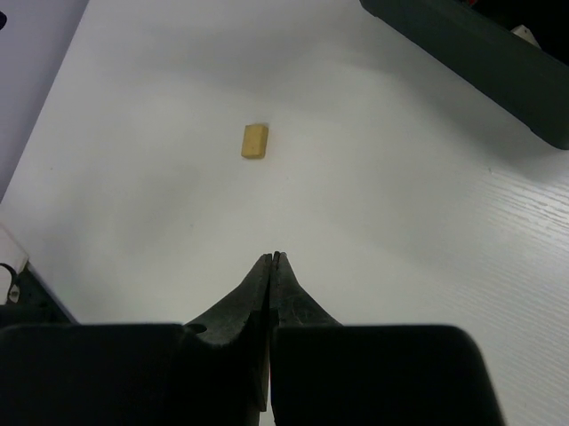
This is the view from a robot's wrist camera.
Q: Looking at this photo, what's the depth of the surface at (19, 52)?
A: 22.4 in from the camera.
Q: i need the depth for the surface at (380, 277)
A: About 11.0 in from the camera.
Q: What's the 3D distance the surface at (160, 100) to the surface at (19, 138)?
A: It's about 14.1 in.
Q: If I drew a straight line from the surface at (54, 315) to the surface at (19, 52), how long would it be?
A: 17.1 in
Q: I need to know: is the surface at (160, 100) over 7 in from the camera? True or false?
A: true
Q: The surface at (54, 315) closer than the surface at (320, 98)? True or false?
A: false
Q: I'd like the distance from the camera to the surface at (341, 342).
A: Approximately 1.3 in.
